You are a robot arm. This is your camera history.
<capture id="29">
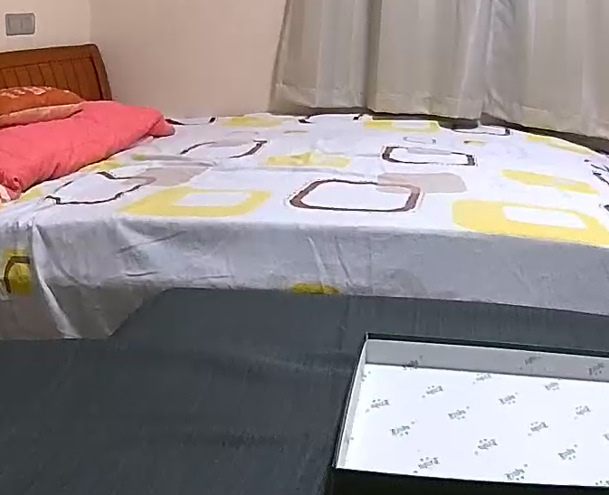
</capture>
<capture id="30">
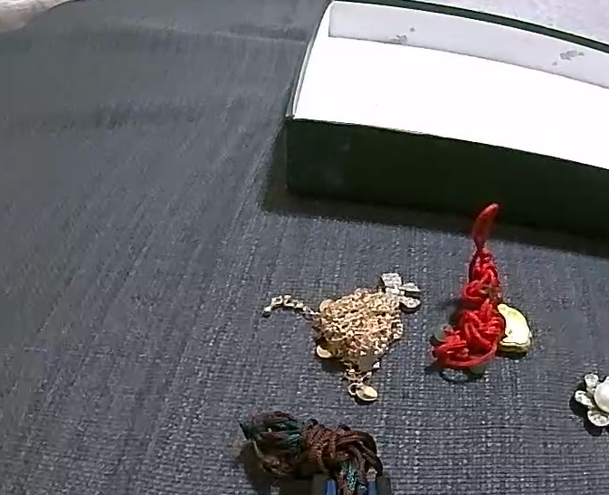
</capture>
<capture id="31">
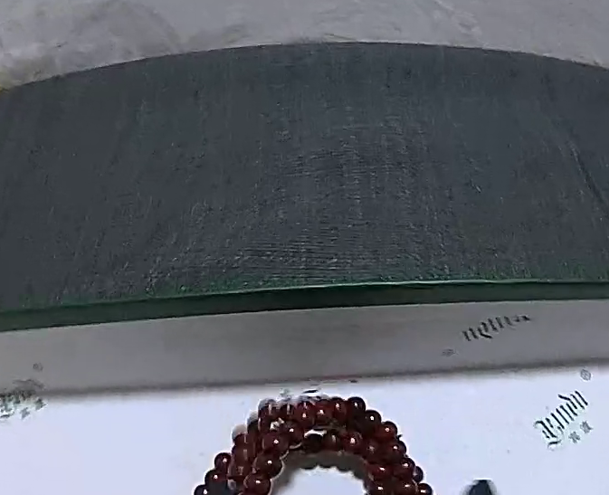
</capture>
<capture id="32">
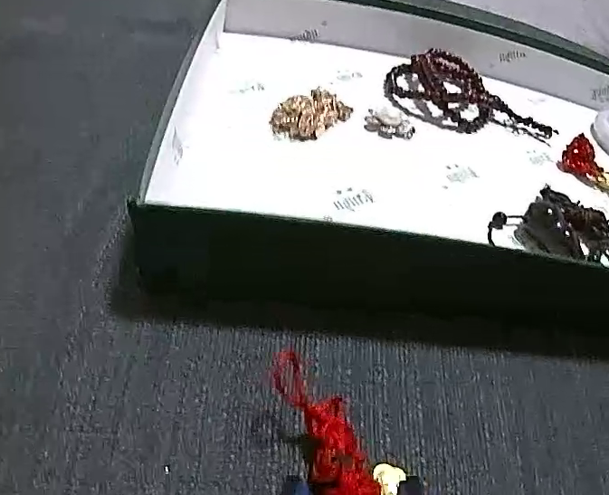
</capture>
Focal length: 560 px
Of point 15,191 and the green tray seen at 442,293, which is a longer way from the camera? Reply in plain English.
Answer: From the camera's viewpoint, the farther of point 15,191 and the green tray seen at 442,293 is point 15,191.
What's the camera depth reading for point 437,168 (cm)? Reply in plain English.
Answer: Along the camera's viewing axis, point 437,168 is 24.1 cm out.
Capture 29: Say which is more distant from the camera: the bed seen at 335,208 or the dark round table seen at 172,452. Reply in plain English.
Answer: Between the bed seen at 335,208 and the dark round table seen at 172,452, the one lying at greater depth is the bed.
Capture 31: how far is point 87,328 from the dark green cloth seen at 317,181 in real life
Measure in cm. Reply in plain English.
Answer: Measured in 3D, the distance from the dark green cloth seen at 317,181 to point 87,328 is 11.8 cm.
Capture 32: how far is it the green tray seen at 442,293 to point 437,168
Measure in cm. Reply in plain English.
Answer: From the green tray seen at 442,293 to point 437,168 it is 9.0 cm.
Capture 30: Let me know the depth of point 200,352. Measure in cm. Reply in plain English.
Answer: The distance between the lens and point 200,352 is 16.4 cm.
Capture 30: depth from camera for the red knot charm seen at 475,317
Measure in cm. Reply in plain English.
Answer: Relative to the camera, the red knot charm seen at 475,317 sits at a depth of 16.7 cm.
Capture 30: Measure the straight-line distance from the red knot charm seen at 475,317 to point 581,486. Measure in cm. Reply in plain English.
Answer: The straight-line distance between the red knot charm seen at 475,317 and point 581,486 is 6.1 cm.
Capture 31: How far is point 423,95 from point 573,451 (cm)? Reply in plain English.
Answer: The Euclidean distance from point 423,95 to point 573,451 measures 18.7 cm.
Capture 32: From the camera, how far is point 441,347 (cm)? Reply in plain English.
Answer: The range from the camera to point 441,347 is 17.0 cm.
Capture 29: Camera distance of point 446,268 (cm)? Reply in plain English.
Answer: The distance from the camera to point 446,268 comes out to 76.7 cm.
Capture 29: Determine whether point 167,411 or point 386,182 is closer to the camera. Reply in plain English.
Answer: The nearer to the camera, of point 167,411 and point 386,182, is point 167,411.
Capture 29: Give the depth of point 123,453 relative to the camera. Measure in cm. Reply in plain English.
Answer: Relative to the camera, point 123,453 sits at a depth of 43.8 cm.
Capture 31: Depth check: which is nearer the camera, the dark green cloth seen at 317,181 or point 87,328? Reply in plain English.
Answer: Between the dark green cloth seen at 317,181 and point 87,328, the one that comes first in depth is point 87,328.
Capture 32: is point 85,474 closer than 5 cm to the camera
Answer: no
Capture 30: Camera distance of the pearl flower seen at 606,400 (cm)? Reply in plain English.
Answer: The range from the camera to the pearl flower seen at 606,400 is 14.9 cm.
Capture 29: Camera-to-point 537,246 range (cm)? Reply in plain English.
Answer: The range from the camera to point 537,246 is 73.5 cm.
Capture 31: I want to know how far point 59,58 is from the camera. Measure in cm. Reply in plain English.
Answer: The distance from the camera to point 59,58 is 30.4 cm.
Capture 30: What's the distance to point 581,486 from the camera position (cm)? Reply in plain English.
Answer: Measured from the camera, point 581,486 is 13.2 cm away.
